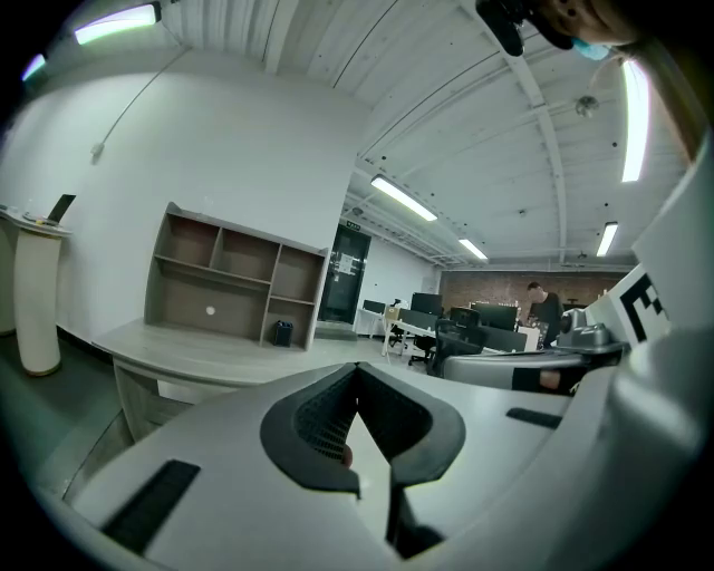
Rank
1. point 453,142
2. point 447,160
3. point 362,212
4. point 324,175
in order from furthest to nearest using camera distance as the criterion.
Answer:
point 362,212
point 447,160
point 453,142
point 324,175

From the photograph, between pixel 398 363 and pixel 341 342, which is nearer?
pixel 398 363

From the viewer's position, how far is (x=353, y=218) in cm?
363.2

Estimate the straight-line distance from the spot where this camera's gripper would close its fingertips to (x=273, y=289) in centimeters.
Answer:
92.3

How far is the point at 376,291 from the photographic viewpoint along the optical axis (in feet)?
14.435

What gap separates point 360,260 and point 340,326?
1741mm

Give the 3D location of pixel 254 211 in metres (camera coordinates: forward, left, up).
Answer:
(0.828, 0.577, 0.409)

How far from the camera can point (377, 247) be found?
4.391 m

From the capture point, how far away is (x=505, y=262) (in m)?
3.848

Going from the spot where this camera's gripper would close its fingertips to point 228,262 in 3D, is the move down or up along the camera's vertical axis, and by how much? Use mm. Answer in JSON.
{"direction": "up", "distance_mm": 164}

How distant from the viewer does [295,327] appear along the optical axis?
0.971 meters

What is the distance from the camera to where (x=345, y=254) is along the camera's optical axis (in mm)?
4119

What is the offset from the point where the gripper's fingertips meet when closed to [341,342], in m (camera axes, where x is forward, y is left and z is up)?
(3.370, 0.326, -1.226)

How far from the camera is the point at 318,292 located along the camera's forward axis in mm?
925

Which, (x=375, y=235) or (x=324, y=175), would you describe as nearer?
(x=324, y=175)

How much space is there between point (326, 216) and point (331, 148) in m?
0.559

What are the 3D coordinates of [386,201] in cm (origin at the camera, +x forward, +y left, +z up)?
(289.1, -54.7, 151.2)

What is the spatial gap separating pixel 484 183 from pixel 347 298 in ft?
11.734

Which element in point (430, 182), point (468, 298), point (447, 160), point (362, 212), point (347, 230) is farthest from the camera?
point (468, 298)

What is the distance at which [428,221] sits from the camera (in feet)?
10.678

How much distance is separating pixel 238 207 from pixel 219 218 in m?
0.118

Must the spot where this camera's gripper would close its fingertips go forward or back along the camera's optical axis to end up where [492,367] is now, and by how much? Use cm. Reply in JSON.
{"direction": "back", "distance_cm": 3.4}

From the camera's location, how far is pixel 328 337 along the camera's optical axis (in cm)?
353.2

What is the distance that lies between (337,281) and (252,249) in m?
3.238

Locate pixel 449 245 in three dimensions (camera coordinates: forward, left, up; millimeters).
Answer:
(4127, -2467, 1005)

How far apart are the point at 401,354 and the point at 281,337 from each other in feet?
10.367

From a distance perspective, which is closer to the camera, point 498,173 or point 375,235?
point 498,173
